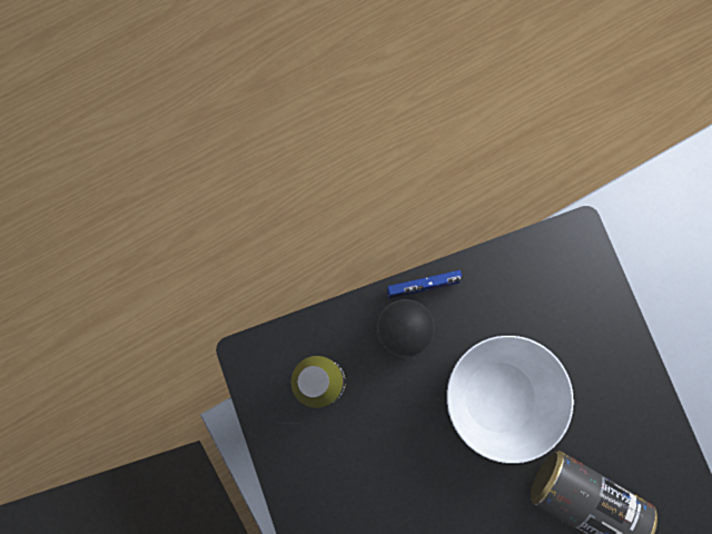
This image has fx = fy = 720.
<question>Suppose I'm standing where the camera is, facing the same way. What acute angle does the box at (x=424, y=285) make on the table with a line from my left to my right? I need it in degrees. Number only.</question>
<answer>12</answer>
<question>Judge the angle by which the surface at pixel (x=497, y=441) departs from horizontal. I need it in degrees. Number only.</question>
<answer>49</answer>
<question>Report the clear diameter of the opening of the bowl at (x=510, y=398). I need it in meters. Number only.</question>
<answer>0.13</answer>
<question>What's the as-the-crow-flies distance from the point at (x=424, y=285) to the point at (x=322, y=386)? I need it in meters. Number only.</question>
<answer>0.20</answer>
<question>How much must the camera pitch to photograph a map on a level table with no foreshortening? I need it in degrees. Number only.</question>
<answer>9</answer>
